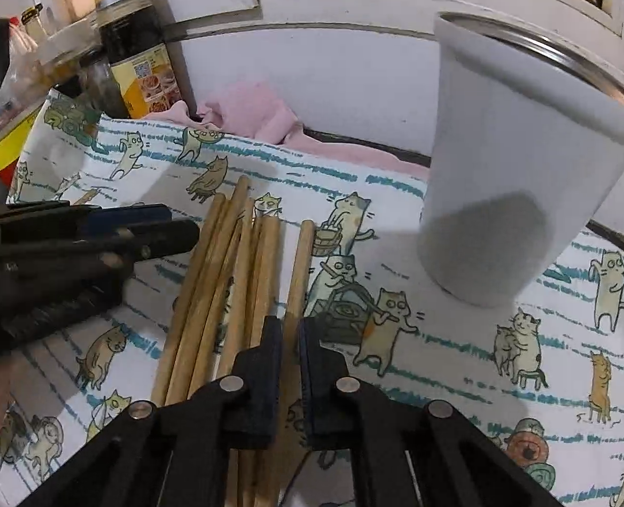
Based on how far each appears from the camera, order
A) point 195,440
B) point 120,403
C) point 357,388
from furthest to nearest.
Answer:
1. point 120,403
2. point 357,388
3. point 195,440

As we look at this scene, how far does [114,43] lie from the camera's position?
0.170 meters

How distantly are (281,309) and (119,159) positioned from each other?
221 millimetres

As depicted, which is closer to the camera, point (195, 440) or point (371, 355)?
point (195, 440)

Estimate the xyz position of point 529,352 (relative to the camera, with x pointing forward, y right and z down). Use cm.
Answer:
(11.4, 11.0, 4.9)

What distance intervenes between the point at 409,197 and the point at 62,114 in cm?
32.5

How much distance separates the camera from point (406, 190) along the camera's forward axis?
0.589 ft

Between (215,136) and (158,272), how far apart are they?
0.394 feet

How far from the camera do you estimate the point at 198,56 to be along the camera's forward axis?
0.737 ft

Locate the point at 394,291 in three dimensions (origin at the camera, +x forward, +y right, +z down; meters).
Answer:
(0.144, 0.041, 0.019)

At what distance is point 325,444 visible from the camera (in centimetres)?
6.9

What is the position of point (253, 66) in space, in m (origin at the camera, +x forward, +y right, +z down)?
(0.216, -0.048, -0.160)

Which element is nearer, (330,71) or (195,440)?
(195,440)

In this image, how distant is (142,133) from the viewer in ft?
0.726

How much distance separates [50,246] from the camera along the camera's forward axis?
75 mm

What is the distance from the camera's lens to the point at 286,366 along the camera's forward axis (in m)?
0.121

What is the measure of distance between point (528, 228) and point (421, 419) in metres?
0.072

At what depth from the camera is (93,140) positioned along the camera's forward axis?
0.771 ft

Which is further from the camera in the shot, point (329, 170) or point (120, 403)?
point (329, 170)

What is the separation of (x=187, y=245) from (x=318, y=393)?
10.1cm

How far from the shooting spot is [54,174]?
21.4 cm

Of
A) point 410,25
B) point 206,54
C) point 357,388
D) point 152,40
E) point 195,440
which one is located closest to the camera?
point 195,440

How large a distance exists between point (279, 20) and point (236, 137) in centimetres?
10.8
